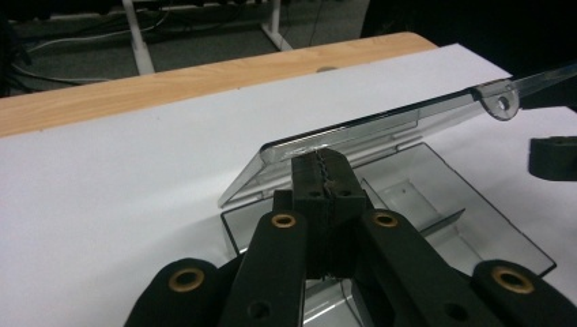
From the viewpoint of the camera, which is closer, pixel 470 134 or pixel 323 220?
pixel 323 220

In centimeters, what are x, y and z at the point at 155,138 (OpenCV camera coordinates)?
(-12.8, -2.5, 28.5)

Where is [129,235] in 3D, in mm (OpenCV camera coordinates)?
(-117, 52, 217)

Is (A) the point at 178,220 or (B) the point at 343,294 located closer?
(B) the point at 343,294

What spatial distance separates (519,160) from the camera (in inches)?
12.58

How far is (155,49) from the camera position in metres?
1.562

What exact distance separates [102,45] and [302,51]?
1524 millimetres

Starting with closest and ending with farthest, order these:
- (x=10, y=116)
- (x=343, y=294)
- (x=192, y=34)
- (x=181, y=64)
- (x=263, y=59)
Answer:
1. (x=343, y=294)
2. (x=10, y=116)
3. (x=263, y=59)
4. (x=181, y=64)
5. (x=192, y=34)

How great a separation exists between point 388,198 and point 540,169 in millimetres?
120

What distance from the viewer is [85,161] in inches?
10.13

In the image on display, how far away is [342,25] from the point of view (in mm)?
2001

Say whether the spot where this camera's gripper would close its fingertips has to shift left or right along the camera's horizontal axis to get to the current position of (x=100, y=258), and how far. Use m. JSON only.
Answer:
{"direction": "left", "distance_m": 0.140}

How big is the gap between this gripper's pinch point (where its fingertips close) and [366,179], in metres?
0.160

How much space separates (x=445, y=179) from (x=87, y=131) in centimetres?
32.7

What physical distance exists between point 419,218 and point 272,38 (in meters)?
1.684

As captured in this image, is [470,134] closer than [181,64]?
Yes

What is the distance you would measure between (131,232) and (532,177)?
381 mm

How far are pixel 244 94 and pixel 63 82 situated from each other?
1386mm

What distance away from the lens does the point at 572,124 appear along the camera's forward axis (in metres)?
0.377

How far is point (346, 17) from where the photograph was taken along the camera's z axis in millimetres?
2100

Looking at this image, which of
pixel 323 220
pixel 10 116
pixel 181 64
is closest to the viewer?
pixel 323 220

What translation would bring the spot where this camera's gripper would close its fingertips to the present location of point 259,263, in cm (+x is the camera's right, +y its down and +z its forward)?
(-1.5, 1.2, -5.7)

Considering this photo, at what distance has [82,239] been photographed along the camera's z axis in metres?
0.211

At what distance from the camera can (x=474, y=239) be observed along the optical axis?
0.245 metres

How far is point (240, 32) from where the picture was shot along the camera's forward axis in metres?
1.800

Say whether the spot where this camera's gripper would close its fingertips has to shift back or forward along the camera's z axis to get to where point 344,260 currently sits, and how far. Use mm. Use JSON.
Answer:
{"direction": "back", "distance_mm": 34}

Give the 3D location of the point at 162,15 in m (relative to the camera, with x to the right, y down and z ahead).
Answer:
(-0.771, -0.906, 1.794)
